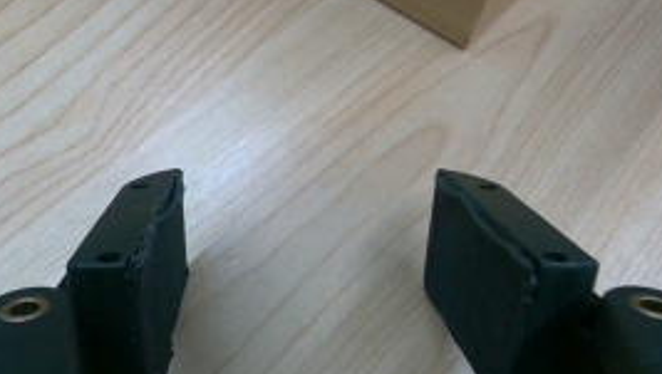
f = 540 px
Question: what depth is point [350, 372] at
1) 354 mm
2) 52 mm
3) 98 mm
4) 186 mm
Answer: 3)

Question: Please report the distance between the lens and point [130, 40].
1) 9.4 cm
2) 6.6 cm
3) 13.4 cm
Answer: 3)

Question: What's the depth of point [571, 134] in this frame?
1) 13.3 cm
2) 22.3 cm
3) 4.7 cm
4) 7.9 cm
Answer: 1)

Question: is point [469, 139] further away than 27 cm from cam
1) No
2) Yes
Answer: 1)

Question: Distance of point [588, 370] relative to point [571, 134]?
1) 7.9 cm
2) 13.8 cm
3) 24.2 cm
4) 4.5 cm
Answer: 1)

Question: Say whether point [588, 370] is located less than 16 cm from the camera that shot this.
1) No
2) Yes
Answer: 2)

